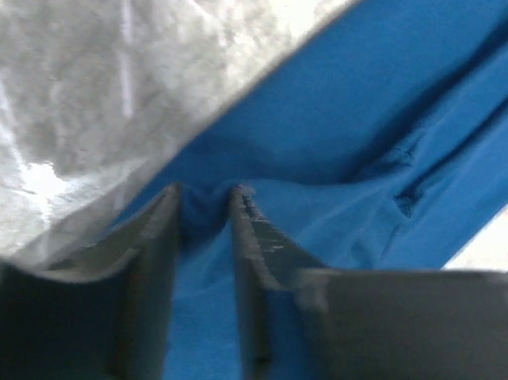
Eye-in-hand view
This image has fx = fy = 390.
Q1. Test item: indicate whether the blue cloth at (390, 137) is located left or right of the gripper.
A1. Right

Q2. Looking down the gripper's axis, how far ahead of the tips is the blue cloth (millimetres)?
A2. 62 millimeters

